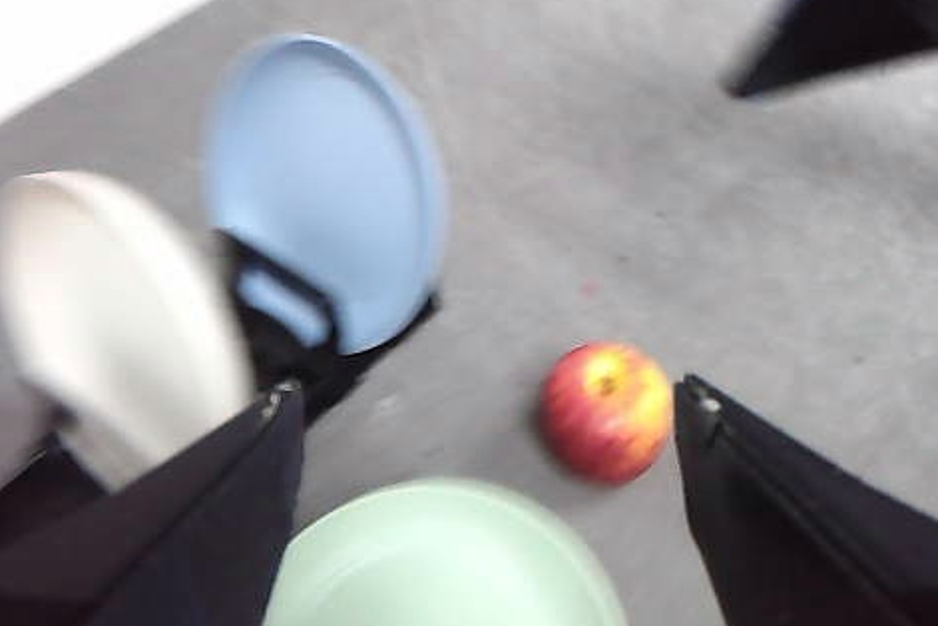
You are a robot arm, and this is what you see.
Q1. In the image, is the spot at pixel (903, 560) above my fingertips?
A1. No.

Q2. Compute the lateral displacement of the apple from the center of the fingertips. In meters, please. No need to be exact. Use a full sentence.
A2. The TCP must translate sideways to align with the apple, by 0.06 m to the right.

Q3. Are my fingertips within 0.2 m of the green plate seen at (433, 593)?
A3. No.

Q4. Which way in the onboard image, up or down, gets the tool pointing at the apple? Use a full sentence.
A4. Judging by the wrist camera, the tool tip reaches alignment with the apple by moving down.

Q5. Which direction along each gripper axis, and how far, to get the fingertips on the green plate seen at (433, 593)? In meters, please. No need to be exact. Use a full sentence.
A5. In the end effector's frame, the offset from the fingertips to the green plate seen at (433, 593) is 0.03 m to the left, 0.28 m down and 0.27 m forward.

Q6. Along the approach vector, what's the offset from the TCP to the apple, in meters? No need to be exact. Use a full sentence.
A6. Looking down the gripper's axis, the fingertips are behind the apple by 0.30 m.

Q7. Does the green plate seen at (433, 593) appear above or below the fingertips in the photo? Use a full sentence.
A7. The green plate seen at (433, 593) appears below the fingertips in the photo.

